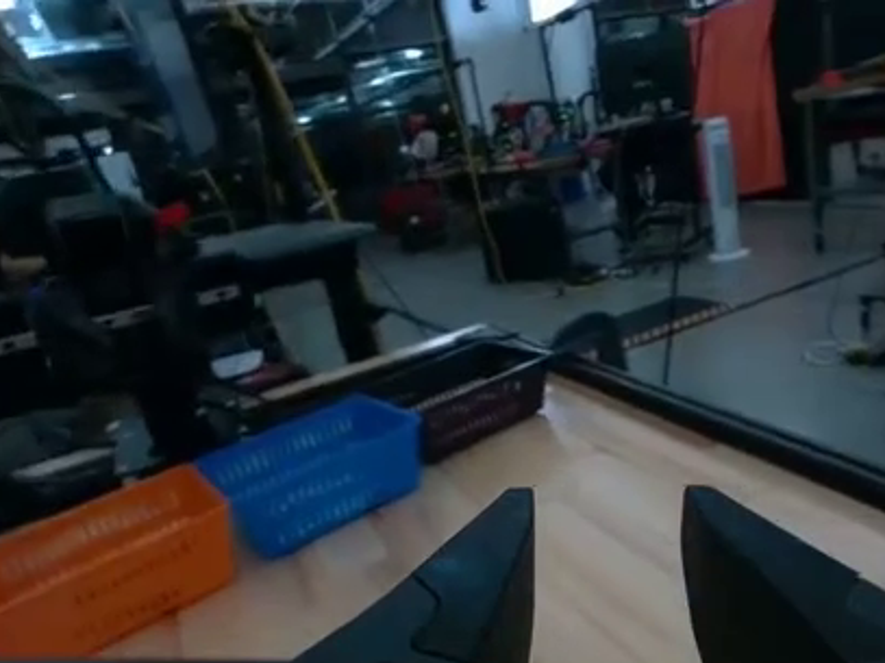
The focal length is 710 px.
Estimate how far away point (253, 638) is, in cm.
41.2
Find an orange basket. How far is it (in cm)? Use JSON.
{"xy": [77, 579], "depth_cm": 41.2}
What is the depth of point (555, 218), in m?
4.915
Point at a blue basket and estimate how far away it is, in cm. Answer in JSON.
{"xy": [331, 464], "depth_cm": 49.7}
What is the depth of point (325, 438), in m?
0.596
